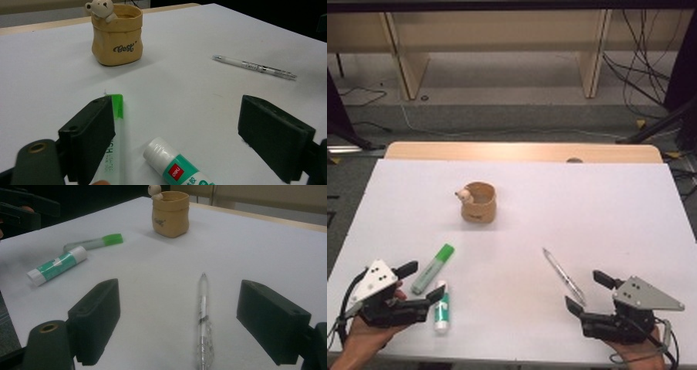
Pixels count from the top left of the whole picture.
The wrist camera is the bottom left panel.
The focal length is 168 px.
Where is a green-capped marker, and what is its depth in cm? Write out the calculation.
Position in the image: (92, 242)
Edge pixels: (63, 250), (122, 237)
Apparent size = √((122 − 63)² + (250 − 237)²) = 60 px
Real size ≈ 12.4 cm
Depth = focal length × real size / apparent size = 168 × 12.4 / 60 = 34.7 cm
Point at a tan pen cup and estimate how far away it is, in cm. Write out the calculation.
Position in the image: (170, 214)
Edge pixels: (152, 213), (187, 215)
Apparent size = √((187 − 152)² + (215 − 213)²) = 35 px
Real size ≈ 7.6 cm
Depth = focal length × real size / apparent size = 168 × 7.6 / 35 = 36.5 cm
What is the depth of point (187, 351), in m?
0.172
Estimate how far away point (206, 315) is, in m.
0.204
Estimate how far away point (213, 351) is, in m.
0.170
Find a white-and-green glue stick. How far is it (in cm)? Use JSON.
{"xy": [57, 265], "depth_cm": 27.8}
